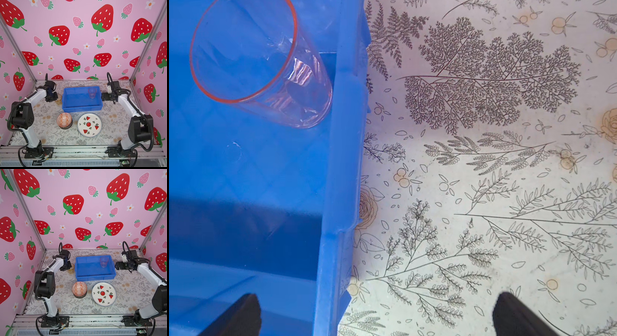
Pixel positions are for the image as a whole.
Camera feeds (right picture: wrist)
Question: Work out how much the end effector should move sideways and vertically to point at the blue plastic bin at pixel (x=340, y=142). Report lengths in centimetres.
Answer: 2.0 cm left and 3.0 cm up.

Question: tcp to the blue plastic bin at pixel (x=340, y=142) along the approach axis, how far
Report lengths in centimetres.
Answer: 8.2 cm.

